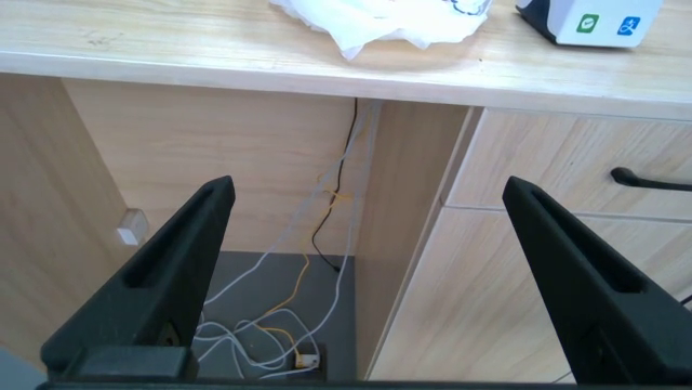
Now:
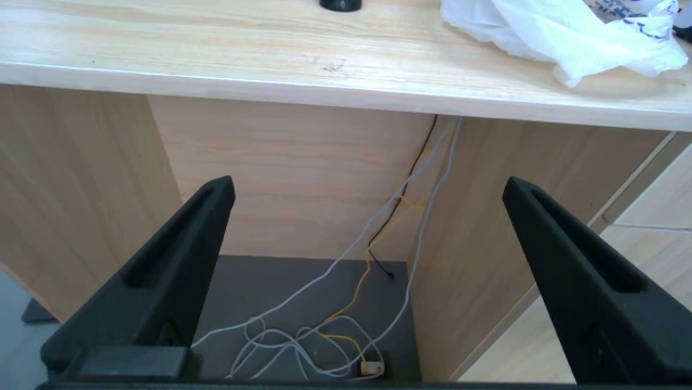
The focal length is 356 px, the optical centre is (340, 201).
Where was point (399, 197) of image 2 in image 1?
[330, 190]
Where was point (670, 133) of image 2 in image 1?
[470, 108]
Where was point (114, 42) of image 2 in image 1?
out of view
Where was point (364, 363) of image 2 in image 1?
[299, 356]
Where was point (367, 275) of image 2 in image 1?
[307, 269]
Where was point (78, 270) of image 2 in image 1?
out of view
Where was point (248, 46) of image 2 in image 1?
[30, 20]
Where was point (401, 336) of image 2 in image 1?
[340, 329]
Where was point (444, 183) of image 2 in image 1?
[371, 174]
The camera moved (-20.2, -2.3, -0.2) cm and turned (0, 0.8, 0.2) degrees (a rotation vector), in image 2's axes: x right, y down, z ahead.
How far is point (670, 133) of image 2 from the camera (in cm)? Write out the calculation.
Same point in image 1: (470, 108)
Lens distortion: too large to triangulate
Depth by eye: about 33.5 cm
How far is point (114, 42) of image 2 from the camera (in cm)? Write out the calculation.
Same point in image 1: out of view, so can't triangulate
Depth by eye: about 30.7 cm
